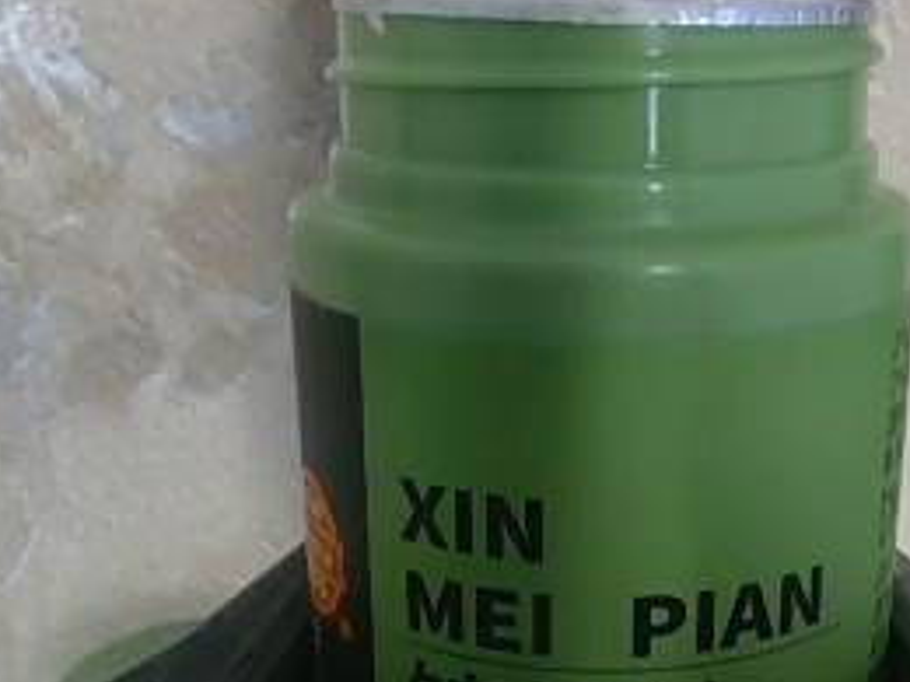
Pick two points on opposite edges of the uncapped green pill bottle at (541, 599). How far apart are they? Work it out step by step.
Physical span ≈ 4.4 cm
Edges: (313, 599), (890, 599)
Apparent span = 890 - 313 = 577 px
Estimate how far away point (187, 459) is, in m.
0.177
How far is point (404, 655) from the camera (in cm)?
9.8
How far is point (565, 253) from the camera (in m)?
0.087
